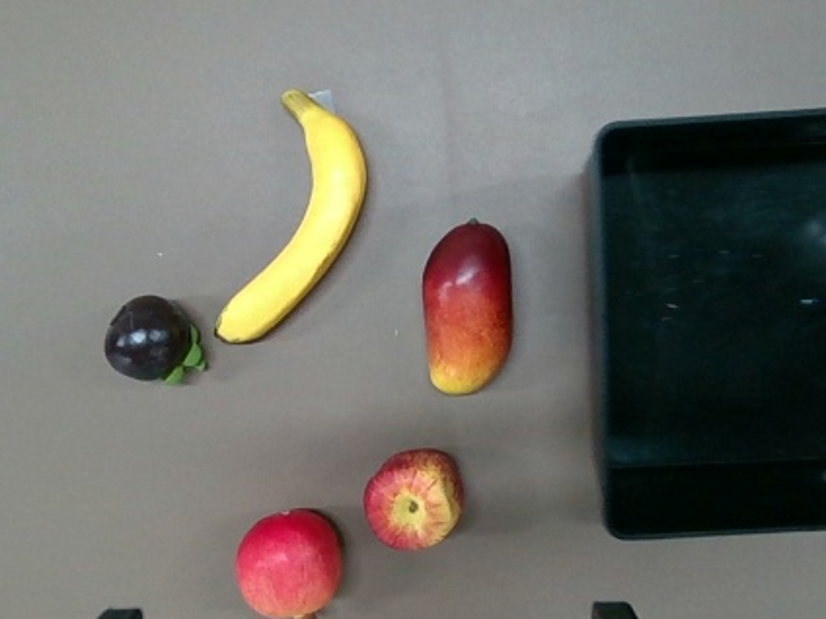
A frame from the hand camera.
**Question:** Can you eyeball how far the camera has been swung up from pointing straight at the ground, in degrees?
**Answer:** 7°

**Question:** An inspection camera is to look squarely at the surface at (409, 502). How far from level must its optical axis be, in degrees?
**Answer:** 85°

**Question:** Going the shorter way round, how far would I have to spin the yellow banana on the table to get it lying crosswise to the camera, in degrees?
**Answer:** 73°

